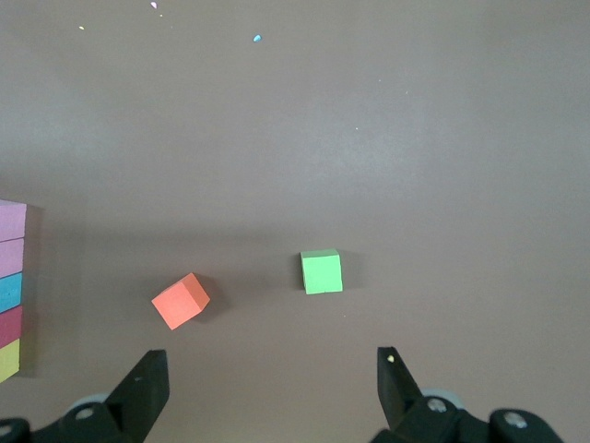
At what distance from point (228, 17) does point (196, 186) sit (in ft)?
0.92

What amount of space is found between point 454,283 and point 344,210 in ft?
0.77

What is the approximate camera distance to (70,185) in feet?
2.00

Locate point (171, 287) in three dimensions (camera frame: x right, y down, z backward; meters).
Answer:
(-0.206, 0.105, -0.582)

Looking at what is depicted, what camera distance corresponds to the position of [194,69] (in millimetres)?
588

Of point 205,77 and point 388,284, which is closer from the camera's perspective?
point 205,77

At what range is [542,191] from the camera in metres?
0.61

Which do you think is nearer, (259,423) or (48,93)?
(48,93)

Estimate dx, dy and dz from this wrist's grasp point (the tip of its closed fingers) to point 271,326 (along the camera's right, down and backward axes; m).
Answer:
(-0.035, 0.125, -0.474)

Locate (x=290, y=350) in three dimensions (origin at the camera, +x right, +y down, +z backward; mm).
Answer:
(-12, 229, -643)

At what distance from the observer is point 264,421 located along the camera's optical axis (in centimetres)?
65.8

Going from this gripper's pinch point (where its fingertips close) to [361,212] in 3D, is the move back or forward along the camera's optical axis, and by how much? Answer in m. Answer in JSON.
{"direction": "forward", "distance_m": 0.450}

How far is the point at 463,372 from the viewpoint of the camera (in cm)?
64.6

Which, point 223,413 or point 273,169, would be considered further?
point 223,413

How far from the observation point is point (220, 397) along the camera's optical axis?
25.71 inches

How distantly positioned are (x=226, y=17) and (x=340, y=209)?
367 millimetres

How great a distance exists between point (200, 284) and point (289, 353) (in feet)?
0.66

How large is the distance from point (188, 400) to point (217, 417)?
62mm

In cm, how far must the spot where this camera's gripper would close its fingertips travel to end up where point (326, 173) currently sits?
47.0

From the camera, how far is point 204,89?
1.940 ft

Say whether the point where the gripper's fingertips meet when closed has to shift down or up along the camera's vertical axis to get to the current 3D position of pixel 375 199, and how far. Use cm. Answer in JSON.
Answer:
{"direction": "up", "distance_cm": 9.9}

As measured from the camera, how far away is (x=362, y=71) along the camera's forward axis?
58.7cm

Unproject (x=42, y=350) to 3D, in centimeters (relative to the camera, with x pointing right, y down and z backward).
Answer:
(-46.4, 23.2, -64.4)

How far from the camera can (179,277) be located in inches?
24.73

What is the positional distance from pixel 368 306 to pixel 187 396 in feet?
1.22
